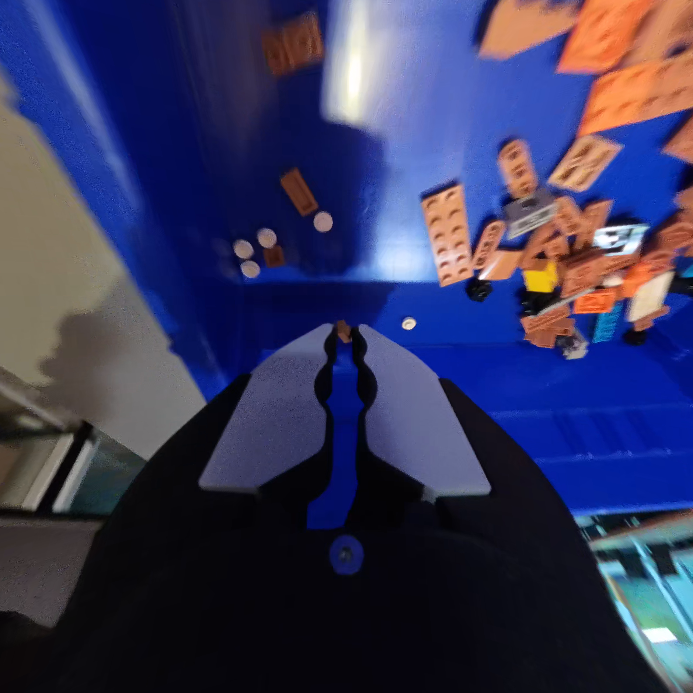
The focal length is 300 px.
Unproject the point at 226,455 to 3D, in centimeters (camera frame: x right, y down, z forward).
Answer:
(-2.8, 2.6, 7.0)

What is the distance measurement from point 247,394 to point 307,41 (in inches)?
4.03

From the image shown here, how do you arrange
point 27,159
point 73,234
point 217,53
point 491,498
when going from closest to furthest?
point 491,498 < point 217,53 < point 27,159 < point 73,234

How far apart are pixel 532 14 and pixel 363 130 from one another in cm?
5.2

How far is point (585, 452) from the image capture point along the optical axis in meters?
0.161

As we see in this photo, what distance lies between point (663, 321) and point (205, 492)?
10.69 inches

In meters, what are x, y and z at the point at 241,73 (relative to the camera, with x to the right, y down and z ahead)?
(-0.032, -0.083, 0.090)

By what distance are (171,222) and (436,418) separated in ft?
0.300

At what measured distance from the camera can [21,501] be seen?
5.845ft

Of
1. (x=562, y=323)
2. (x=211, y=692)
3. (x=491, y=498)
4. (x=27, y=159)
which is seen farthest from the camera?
(x=562, y=323)

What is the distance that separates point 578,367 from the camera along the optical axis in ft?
0.630

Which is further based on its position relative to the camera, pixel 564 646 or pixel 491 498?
pixel 491 498

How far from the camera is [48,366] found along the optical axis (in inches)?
7.56

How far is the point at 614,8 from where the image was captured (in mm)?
81

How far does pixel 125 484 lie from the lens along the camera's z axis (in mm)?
2410

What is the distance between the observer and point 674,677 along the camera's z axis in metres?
3.998

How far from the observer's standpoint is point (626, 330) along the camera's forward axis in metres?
0.197

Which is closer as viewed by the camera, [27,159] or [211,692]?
[211,692]

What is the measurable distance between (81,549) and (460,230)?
847mm

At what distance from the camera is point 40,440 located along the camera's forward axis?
1.922m

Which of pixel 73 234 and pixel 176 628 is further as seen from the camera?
pixel 73 234

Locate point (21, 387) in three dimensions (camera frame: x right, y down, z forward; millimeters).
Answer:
(-1652, 207, 1514)

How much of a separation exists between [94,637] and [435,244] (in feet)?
0.486
